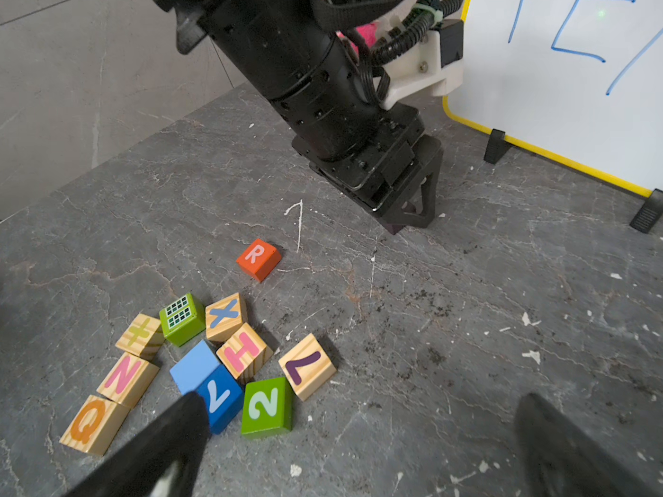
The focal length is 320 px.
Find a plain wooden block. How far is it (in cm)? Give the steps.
Location: (131, 375)
Endpoints: (112, 369), (144, 391)
Apparent size = √((144 − 112)² + (391 − 369)²) = 39 px
Actual size ≈ 3.1 cm
Distance from the camera = focal length × actual size / apparent size = 320 × 3.1 / 39 = 25.4 cm
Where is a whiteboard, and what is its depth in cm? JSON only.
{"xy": [662, 75], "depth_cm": 23.0}
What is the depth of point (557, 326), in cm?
22.2
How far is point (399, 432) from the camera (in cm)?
20.1
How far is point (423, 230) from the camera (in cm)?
29.6
